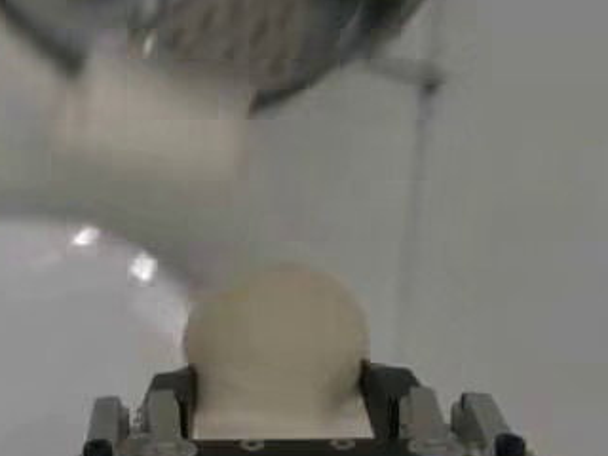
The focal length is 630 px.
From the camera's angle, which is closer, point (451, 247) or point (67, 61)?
point (67, 61)

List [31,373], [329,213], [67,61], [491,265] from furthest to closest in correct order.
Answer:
1. [491,265]
2. [329,213]
3. [31,373]
4. [67,61]

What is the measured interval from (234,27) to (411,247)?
30.9 cm

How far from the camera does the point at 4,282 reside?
424 millimetres

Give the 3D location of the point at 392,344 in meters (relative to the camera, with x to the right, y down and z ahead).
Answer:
(0.081, 0.110, 0.596)

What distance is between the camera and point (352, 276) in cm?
58.0

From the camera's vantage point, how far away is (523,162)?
68.4cm

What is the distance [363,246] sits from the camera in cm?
59.0

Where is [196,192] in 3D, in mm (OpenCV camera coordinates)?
(-90, -29, 512)

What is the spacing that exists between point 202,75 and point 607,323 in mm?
612

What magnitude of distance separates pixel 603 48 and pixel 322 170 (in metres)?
0.416

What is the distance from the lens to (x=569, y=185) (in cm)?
72.4

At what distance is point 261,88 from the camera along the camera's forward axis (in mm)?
337

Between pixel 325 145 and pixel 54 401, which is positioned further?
pixel 325 145

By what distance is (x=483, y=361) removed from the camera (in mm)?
645

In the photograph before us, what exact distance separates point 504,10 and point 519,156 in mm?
158

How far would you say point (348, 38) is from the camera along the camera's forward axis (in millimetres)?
374

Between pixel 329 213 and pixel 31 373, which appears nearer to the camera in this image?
pixel 31 373

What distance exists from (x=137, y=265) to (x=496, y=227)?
38.2cm

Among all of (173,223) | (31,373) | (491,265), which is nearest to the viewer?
(31,373)

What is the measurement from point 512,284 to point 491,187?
0.105 metres

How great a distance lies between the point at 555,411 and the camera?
2.255 ft

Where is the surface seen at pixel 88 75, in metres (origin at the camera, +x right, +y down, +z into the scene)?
(-0.103, -0.073, 0.291)
